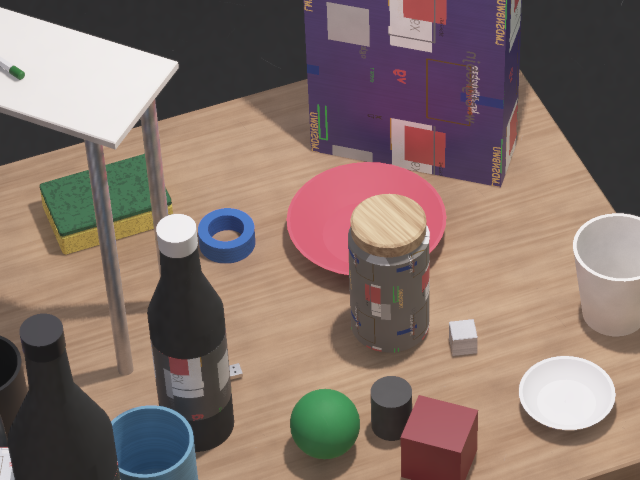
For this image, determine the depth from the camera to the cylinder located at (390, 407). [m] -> 1.88 meters.
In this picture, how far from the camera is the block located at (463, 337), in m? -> 1.96 meters.
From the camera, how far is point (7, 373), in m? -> 1.93 meters.
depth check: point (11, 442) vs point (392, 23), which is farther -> Point (392, 23).
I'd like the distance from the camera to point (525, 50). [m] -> 3.39 meters.
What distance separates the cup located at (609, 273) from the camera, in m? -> 2.00 meters.
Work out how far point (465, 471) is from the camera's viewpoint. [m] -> 1.87 meters.
